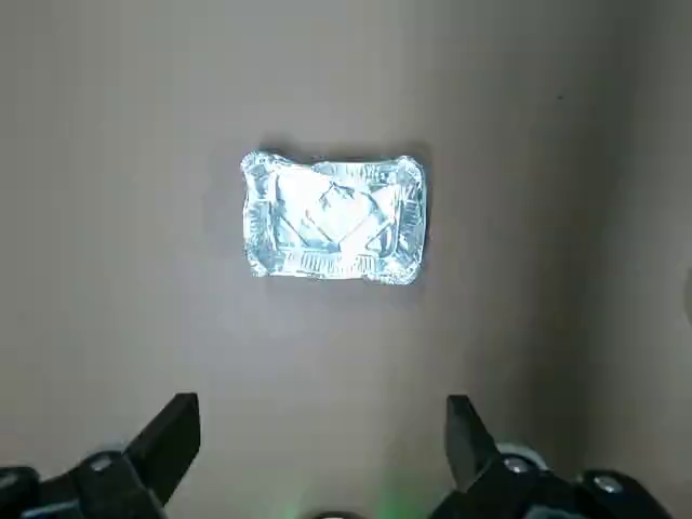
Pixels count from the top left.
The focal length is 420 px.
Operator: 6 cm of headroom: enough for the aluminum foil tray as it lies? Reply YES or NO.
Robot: YES
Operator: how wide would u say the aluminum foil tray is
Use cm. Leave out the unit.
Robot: 14.6
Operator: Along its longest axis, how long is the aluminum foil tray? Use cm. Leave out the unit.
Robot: 23.0
